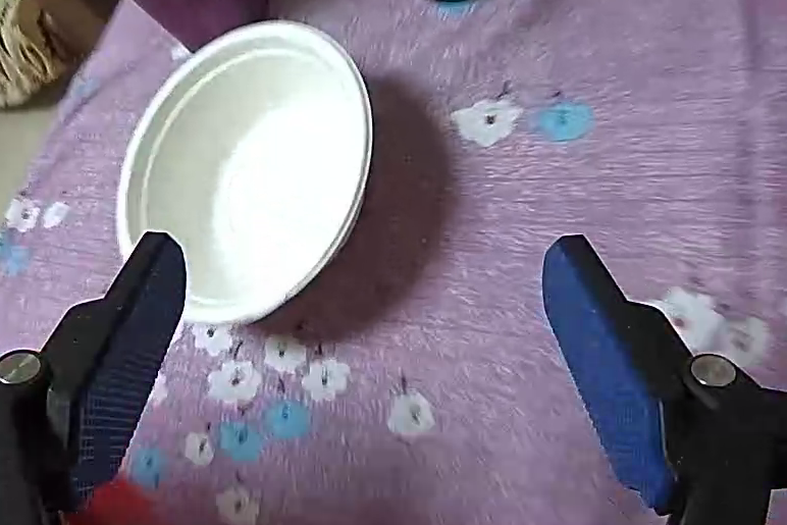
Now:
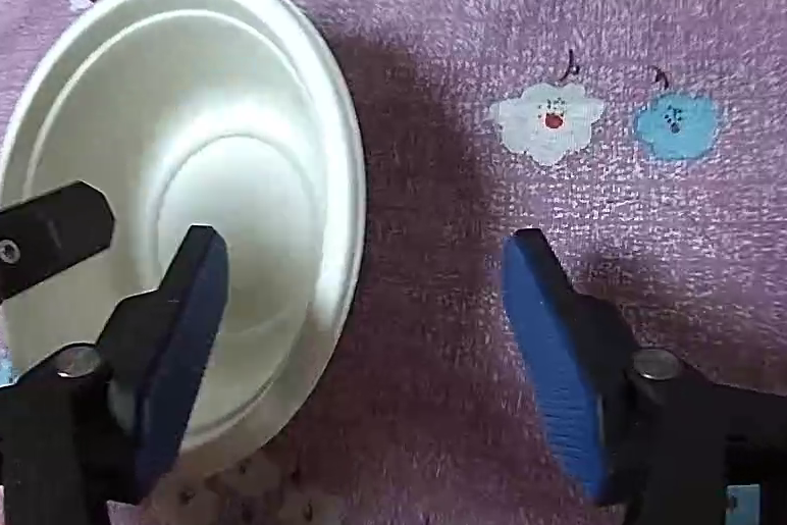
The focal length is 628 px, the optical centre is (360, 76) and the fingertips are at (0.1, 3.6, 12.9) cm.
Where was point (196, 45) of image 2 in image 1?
[274, 76]
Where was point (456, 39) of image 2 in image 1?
[435, 75]
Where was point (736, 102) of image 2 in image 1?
[603, 105]
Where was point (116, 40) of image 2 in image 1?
[223, 70]
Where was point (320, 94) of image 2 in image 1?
[355, 102]
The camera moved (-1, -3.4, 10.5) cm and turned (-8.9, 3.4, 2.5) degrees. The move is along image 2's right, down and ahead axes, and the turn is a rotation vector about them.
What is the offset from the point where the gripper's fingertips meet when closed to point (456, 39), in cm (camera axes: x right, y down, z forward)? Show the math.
Same point in image 1: (435, 75)
Lens distortion: small
With the camera's turn undone = (435, 75) rotated by (8.9, -3.4, -2.5) degrees = (396, -26)
Disparity in y = -26 - 39 = -65 px
Pixels from centre = -26 - 76 = -102 px
Depth = (focal length * move down - pixels from centre * move ahead) / disparity = (628 * (-3.4) - (-102) * 10.5) / (-65) = (-2135.2 - (-1071)) / (-65) = -1064.2 / (-65) = 16.4 cm
Right of the camera = (x - centre x) * depth / focal length = (456 - 360) * 16.4 / 628 = 2.5 cm
Down from the camera = (y - centre y) * depth / focal length = (39 - 76) * 16.4 / 628 = -1.0 cm
Offset = (right, down, depth) - fingertips = (2.5, -1.0, 16.4) - (0.1, 3.6, 12.9) = (2.4, -4.6, 3.5) cm
Between the fingers? no
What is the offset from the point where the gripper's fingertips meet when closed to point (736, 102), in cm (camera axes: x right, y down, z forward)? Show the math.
Same point in image 1: (603, 105)
Lens distortion: too large to triangulate
Depth: about 13.1 cm
Right of the camera: about 9.0 cm
Down from the camera: about 0.6 cm
Offset = (right, down, depth) - fingertips = (9.0, 0.6, 13.1) - (0.1, 3.6, 12.9) = (8.9, -3.0, 0.2) cm
Between the fingers? no
